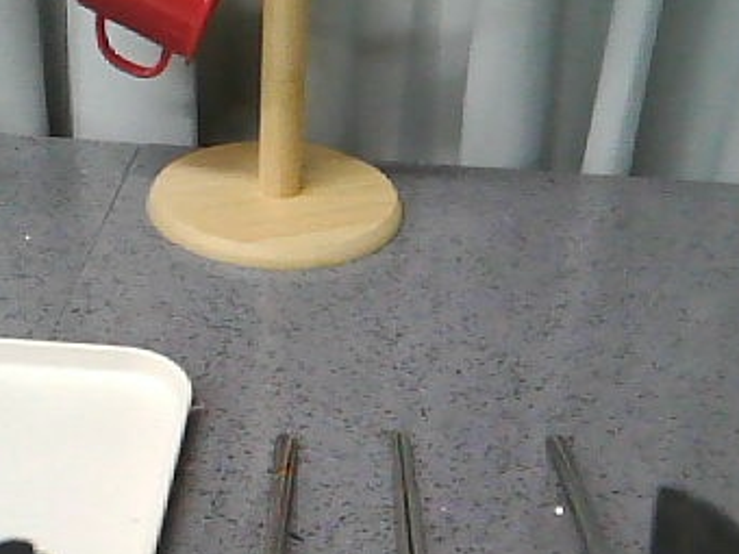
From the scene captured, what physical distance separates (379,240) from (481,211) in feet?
0.276

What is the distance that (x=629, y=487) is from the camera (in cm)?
44.0

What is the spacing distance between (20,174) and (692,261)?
39.9cm

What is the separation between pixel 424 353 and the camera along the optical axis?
20.30 inches

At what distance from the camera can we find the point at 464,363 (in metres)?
0.509

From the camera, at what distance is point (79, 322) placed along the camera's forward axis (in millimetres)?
512

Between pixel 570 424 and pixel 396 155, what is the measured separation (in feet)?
0.998

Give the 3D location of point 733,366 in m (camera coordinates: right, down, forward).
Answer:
(0.177, 0.044, 0.526)

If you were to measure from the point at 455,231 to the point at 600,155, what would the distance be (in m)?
0.144

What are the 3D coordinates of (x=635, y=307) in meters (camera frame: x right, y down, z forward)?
(0.140, 0.016, 0.569)

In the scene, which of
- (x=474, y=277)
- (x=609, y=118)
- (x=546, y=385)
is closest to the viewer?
(x=546, y=385)

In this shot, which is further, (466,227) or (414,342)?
(466,227)

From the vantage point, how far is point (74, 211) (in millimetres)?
609

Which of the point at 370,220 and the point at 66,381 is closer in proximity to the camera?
the point at 66,381

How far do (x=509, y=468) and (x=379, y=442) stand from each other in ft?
0.182

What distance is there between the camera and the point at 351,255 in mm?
588

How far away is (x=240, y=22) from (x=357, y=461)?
1.165 feet

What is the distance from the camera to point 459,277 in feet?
1.909

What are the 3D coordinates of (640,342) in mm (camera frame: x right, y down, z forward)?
(135, 33, 539)

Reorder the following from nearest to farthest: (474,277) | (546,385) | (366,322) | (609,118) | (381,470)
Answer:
1. (381,470)
2. (546,385)
3. (366,322)
4. (474,277)
5. (609,118)

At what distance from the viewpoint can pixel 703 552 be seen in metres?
0.104

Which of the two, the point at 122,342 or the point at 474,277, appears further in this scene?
the point at 474,277

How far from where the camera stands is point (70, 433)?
0.437m
